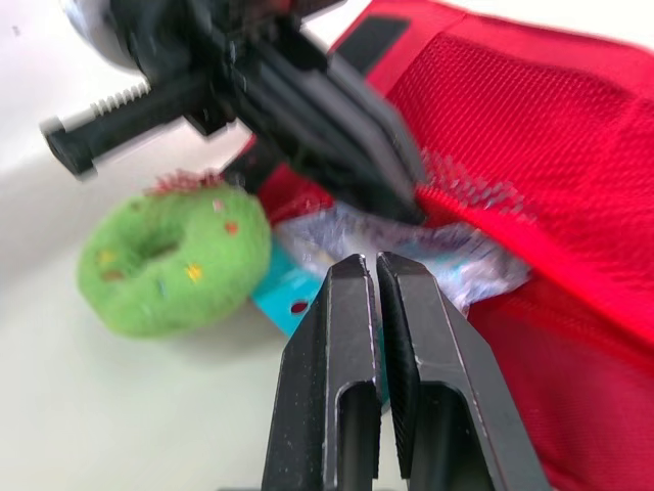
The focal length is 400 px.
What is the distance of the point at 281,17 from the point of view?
0.127 meters

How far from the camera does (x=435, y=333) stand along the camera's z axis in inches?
2.55

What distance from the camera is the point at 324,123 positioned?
12.0cm

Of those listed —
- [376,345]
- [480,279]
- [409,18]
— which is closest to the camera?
[376,345]

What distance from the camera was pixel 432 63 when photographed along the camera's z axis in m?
0.171

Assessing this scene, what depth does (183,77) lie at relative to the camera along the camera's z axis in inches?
5.12

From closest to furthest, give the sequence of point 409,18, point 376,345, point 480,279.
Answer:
1. point 376,345
2. point 480,279
3. point 409,18

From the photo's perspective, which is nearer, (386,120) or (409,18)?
(386,120)

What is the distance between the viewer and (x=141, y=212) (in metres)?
0.145

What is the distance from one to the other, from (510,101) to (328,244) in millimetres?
89

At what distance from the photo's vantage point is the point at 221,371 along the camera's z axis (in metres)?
0.134

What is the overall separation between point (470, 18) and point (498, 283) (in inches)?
5.41

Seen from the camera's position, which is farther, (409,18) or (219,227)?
(409,18)

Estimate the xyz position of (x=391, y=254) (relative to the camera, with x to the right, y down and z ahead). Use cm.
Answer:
(1.5, 0.3, 9.4)

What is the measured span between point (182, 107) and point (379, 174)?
2.77 inches

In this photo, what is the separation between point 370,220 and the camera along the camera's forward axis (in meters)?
0.141

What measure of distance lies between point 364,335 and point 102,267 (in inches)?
4.42

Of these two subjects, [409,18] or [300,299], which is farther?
[409,18]

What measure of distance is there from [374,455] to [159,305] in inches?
3.51

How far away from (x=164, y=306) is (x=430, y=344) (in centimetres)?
9.3

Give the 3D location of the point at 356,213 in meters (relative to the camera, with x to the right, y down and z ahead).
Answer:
(0.010, -0.010, 0.142)

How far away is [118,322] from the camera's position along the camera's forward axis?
12.6 cm

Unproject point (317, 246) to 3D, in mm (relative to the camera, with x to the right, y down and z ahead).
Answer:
(-4, 1, 140)
